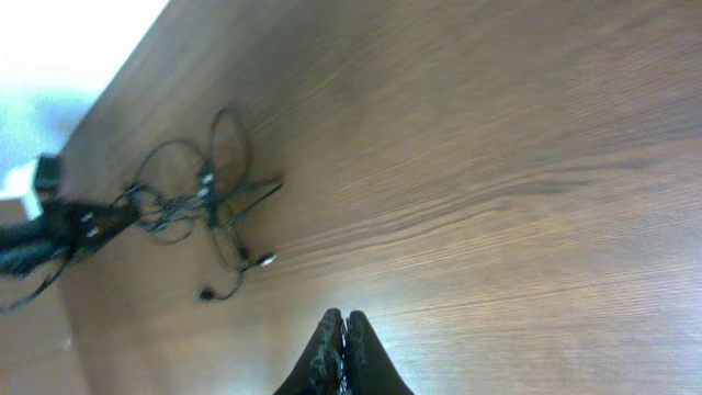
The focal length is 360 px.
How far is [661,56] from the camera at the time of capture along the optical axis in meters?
0.23

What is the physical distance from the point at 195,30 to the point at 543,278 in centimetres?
50.7

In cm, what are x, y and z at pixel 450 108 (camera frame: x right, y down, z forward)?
(8.7, -7.6, 30.4)

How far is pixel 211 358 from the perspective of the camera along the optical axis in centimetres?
57.3

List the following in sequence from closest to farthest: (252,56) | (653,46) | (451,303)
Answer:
(653,46) → (451,303) → (252,56)

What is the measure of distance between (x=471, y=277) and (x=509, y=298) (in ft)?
0.11

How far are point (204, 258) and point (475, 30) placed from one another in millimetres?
470

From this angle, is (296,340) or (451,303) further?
(296,340)

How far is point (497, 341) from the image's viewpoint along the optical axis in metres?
0.31

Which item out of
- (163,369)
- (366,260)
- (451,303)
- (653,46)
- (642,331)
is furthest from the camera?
(163,369)

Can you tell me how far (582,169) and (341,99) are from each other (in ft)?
0.73

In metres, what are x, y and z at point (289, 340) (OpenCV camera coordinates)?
(-0.076, 0.186, 0.460)

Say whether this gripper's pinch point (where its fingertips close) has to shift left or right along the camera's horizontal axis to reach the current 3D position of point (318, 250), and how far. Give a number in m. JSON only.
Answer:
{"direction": "left", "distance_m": 0.033}

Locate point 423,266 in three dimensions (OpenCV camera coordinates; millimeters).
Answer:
(72, 66, 338)

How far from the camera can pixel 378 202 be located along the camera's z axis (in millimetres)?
356

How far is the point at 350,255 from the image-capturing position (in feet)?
1.26

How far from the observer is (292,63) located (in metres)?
0.39

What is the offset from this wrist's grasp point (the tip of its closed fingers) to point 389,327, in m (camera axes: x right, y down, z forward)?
(0.044, 0.101, 0.274)

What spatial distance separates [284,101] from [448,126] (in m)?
0.20

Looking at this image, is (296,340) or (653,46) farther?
(296,340)

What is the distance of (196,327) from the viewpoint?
0.58 m

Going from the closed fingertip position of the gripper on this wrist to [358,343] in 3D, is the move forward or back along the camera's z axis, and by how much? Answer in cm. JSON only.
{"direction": "back", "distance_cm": 2.2}

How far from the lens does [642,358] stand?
25.1cm

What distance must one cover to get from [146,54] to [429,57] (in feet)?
1.56

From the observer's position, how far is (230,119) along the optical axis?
464mm

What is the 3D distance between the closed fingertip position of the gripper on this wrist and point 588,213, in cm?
24.1

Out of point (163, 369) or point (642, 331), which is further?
point (163, 369)
